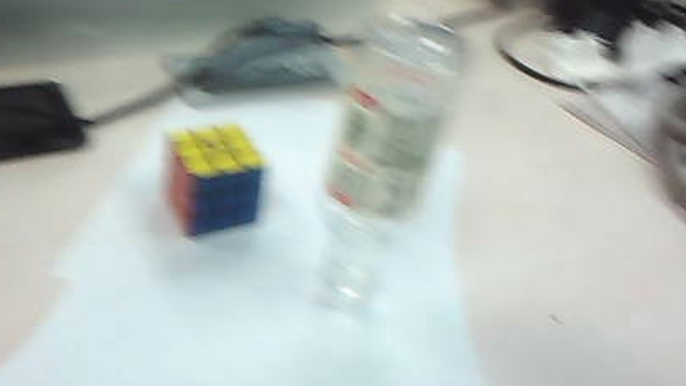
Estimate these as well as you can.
Is the bottle more than 3.4 cm in width?
A) Yes B) No
=> A) Yes
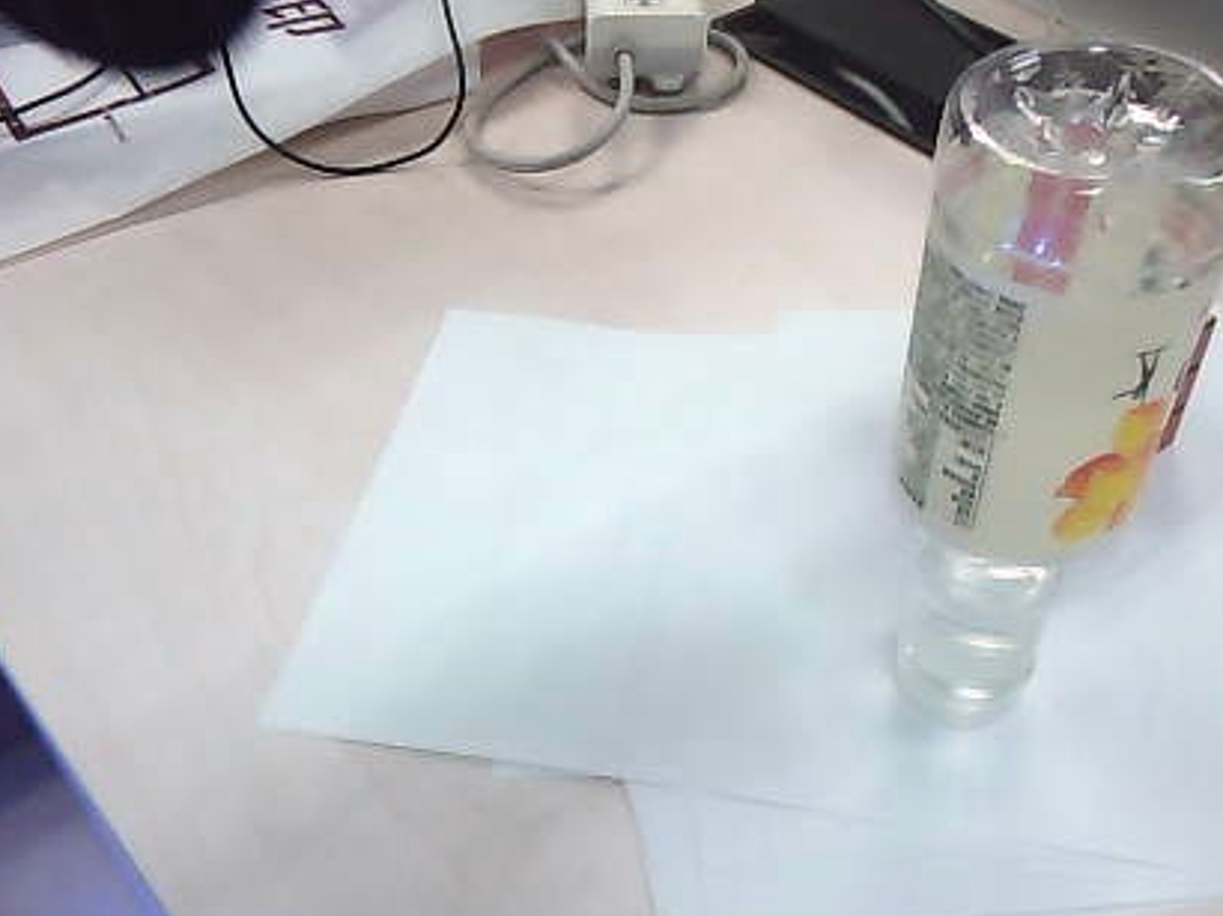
Is the plastic bottle more than 4 cm in width?
A) No B) Yes
=> B) Yes
